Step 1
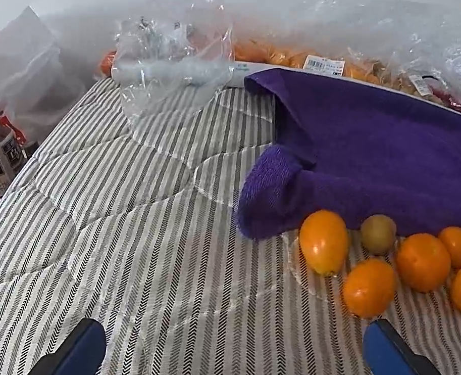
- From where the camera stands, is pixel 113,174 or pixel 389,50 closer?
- Weighing pixel 113,174 against pixel 389,50 for camera distance, the nearer is pixel 113,174.
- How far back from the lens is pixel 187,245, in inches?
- The distance between the camera and pixel 187,245 comes out to 7.8 in.
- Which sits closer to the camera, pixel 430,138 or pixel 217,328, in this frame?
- Looking at pixel 430,138 and pixel 217,328, what sits nearer the lens is pixel 217,328.
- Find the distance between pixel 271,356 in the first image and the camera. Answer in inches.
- Along the camera's viewing axis, pixel 271,356 in the first image is 5.6 in out.
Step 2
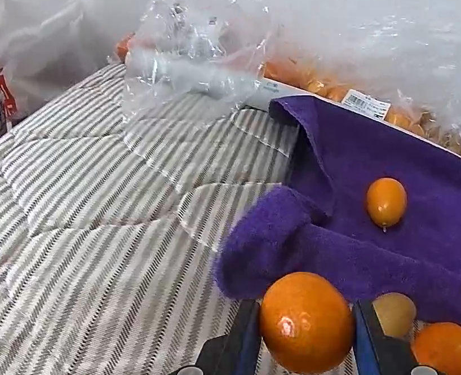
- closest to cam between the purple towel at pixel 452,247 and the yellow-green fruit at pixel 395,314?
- Of the purple towel at pixel 452,247 and the yellow-green fruit at pixel 395,314, the one in front from the camera's view is the yellow-green fruit.
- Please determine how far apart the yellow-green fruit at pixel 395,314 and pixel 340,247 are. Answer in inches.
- Straight-line distance, the yellow-green fruit at pixel 395,314 to pixel 340,247: 1.8 in.
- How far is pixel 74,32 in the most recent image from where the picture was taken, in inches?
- The distance between the camera and pixel 74,32 in the most recent image comes out to 16.8 in.
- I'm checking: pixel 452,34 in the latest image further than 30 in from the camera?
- no
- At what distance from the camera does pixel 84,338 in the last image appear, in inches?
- The depth of pixel 84,338 in the last image is 5.5 in.
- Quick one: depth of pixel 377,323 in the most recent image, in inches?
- Looking through the camera, pixel 377,323 in the most recent image is about 3.5 in away.
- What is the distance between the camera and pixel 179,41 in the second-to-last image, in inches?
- The distance between the lens and pixel 179,41 in the second-to-last image is 13.1 in.
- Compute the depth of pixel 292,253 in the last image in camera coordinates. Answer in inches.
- Along the camera's viewing axis, pixel 292,253 in the last image is 6.8 in out.
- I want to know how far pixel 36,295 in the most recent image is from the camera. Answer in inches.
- The picture puts pixel 36,295 in the most recent image at a depth of 5.9 in.
